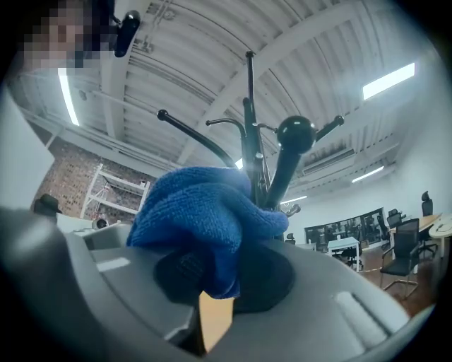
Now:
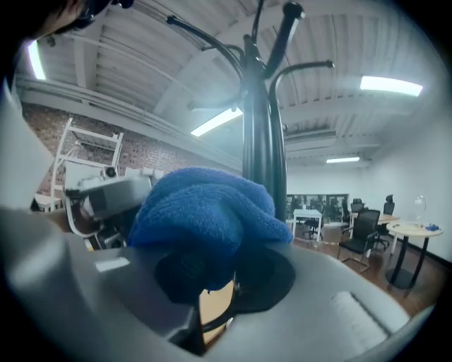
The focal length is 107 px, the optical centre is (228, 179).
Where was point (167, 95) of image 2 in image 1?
[188, 148]
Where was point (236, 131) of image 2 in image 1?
hidden
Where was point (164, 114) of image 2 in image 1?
[187, 163]
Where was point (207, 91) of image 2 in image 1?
[222, 140]
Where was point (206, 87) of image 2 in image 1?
[221, 136]
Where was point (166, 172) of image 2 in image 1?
hidden
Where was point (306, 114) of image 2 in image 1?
[319, 141]
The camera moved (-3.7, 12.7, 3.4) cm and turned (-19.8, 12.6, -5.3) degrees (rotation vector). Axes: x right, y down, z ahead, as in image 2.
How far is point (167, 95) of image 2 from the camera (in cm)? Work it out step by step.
In image 1: (188, 148)
Lens distortion: too large to triangulate
Depth by eye ≈ 137.6 cm
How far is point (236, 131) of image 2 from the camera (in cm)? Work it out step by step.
In image 1: hidden, so can't triangulate
Depth by eye ≈ 252.3 cm
